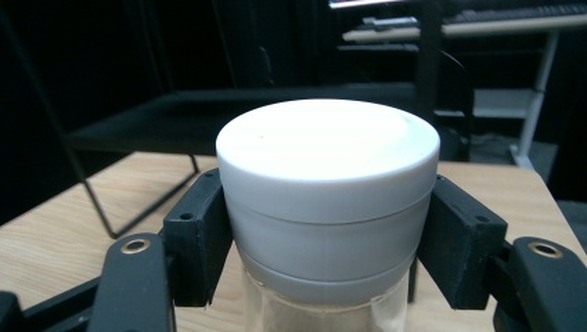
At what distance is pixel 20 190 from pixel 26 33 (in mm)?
570

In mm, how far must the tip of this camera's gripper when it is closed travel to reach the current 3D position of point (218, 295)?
236

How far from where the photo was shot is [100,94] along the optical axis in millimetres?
1335

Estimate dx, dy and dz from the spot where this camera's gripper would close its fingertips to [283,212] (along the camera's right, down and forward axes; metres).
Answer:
(-0.011, 0.003, -0.048)

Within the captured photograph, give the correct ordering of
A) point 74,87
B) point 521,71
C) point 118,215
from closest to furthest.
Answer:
point 118,215 < point 74,87 < point 521,71

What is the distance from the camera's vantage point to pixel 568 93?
1.372 m

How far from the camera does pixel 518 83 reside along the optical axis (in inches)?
57.34

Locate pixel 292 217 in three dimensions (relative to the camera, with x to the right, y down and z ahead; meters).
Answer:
(0.000, 0.011, 0.064)

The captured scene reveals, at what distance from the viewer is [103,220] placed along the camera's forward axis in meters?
0.392

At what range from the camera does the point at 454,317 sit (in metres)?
0.250

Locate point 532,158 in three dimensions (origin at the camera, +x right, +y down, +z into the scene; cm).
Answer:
(110.1, -3.4, 137.8)

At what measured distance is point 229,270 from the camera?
0.325 meters

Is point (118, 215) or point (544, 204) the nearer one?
point (544, 204)

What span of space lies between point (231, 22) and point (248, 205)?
1.480 meters

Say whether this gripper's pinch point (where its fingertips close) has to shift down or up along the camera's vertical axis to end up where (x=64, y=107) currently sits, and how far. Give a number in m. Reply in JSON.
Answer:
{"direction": "up", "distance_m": 0.244}

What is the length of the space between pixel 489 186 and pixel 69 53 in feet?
4.871

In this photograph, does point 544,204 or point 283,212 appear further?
point 544,204

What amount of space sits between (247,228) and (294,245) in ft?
0.043

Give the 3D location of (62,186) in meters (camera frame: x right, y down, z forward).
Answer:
(-0.971, 0.085, 1.258)

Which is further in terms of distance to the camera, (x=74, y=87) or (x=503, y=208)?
(x=74, y=87)

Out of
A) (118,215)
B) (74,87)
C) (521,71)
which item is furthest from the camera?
(521,71)

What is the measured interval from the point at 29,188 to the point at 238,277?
127.6cm

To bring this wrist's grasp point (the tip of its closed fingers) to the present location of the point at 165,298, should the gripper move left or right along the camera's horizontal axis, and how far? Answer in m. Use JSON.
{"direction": "left", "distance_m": 0.031}

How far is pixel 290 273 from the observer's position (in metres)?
0.071

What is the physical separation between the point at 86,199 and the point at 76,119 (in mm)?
990

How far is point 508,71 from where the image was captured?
4.730 feet

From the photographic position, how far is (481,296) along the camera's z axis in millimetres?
73
